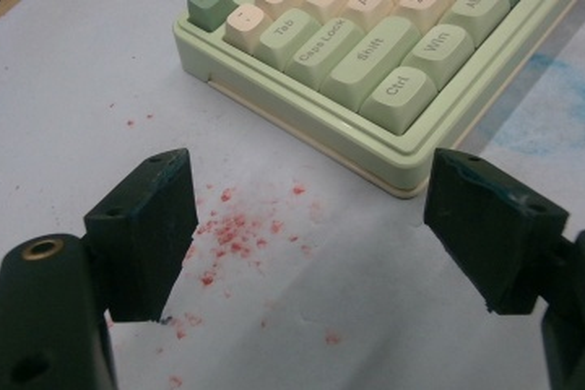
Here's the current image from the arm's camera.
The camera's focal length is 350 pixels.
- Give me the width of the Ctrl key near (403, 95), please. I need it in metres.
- 0.023 metres
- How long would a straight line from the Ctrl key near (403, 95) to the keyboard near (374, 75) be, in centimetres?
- 1.5 centimetres
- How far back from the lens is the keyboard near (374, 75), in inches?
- 5.0 inches
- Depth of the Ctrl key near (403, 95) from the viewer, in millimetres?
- 117 millimetres
